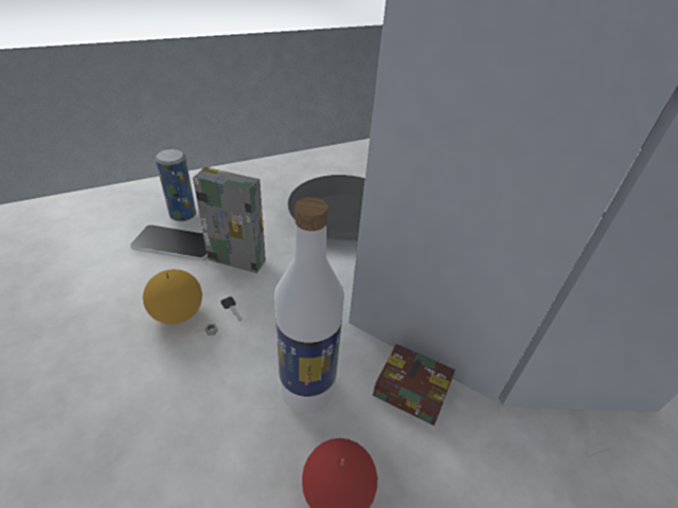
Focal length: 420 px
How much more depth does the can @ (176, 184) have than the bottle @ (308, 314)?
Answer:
About 35.4 centimetres.
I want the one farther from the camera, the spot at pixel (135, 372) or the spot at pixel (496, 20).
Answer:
The spot at pixel (135, 372).
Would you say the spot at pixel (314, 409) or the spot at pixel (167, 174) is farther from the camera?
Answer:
The spot at pixel (167, 174).
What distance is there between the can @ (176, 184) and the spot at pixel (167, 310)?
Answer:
About 28.2 centimetres.
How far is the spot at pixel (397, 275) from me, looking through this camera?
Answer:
About 55.7 centimetres.
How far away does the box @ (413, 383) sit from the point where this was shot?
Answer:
About 56.4 centimetres.
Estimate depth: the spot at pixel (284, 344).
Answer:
About 47.6 centimetres.
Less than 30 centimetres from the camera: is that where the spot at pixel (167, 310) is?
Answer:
Nope.
